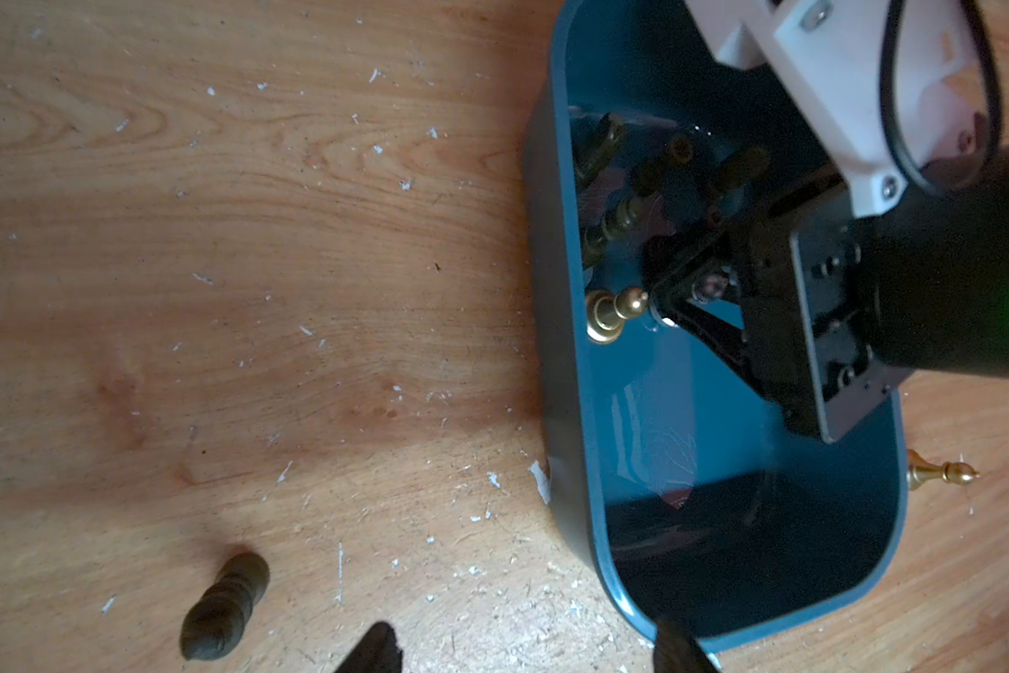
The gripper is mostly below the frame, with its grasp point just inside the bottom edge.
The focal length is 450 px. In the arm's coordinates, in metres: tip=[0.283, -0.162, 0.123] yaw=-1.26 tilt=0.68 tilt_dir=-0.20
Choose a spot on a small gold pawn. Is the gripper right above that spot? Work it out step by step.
Small gold pawn: at (955, 473)
Spot straight below the gripper: (428, 541)
Error right in the image: about 0.311 m
Error up in the image: about 0.021 m
Image right, in the arm's axes = (cos(yaw), sin(yaw)) = (cos(-1.26), sin(-1.26)) = (0.306, -0.952)
Image up, in the arm's axes = (-sin(yaw), cos(yaw)) = (0.952, 0.306)
Move = error right * image right + error up * image up = 0.311 * (0.306, -0.952) + 0.021 * (0.952, 0.306) = (0.115, -0.290) m
Goal = tip + move = (0.283, -0.162) + (0.115, -0.290) = (0.398, -0.452) m
Distance to move = sqrt(0.115^2 + (-0.290)^2) = 0.312 m
Lined up (within 0.02 m)? 0.312 >= 0.02, so no
